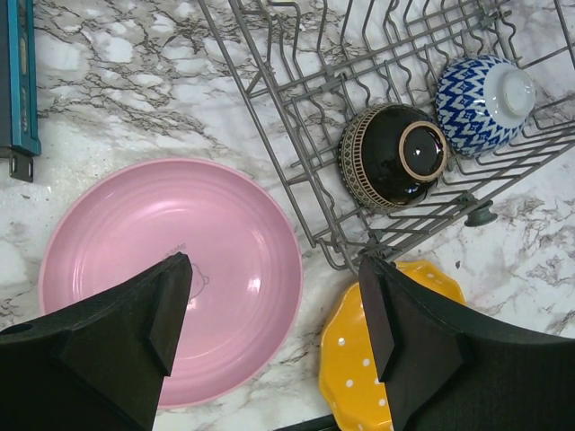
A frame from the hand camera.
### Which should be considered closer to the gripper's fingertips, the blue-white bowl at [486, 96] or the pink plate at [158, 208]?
The pink plate

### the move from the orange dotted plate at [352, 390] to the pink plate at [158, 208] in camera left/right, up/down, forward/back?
0.174 m left / 0.187 m up / 0.073 m back

